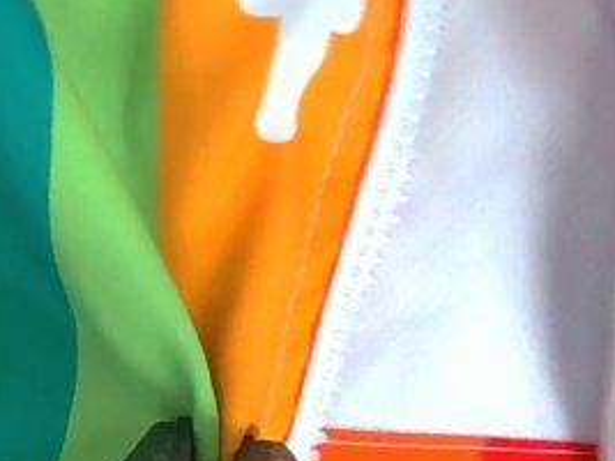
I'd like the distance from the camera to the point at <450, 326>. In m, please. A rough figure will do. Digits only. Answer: 0.18
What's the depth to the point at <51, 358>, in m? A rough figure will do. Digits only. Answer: 0.15
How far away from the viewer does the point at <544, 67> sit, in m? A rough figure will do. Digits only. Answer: 0.18
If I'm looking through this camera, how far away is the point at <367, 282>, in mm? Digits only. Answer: 171
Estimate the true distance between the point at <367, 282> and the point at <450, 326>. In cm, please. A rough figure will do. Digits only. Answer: 2
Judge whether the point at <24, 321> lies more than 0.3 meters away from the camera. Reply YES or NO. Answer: NO
